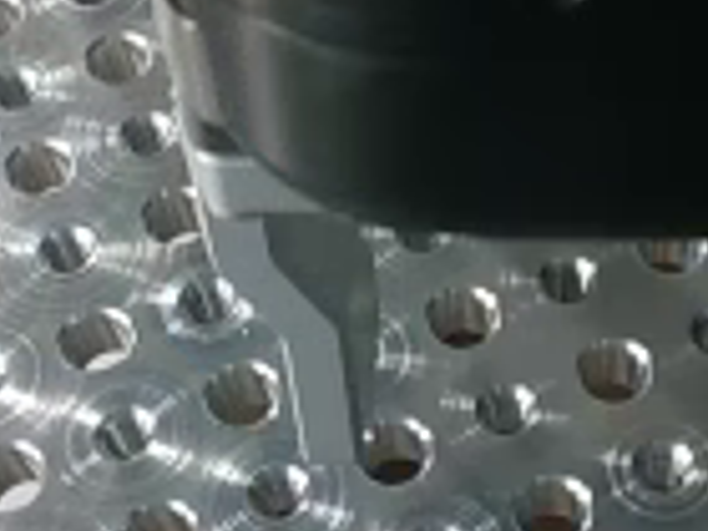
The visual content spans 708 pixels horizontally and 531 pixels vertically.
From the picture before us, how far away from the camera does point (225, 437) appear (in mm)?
184

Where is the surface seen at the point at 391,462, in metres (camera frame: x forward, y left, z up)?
(0.188, -0.005, -0.024)

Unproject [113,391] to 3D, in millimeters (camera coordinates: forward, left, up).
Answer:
(189, 29, -15)

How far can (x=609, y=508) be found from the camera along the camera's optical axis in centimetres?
17.4

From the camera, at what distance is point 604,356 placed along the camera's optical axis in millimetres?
186

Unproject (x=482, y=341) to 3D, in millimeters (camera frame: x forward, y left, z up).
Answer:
(188, -16, -9)

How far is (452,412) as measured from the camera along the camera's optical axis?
18.3 cm

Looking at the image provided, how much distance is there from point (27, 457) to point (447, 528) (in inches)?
1.99

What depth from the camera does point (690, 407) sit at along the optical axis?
0.179 m

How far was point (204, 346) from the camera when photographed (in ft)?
0.628

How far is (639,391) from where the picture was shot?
0.182 metres

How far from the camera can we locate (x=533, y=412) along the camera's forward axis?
182mm

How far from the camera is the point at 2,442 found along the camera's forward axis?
187 millimetres
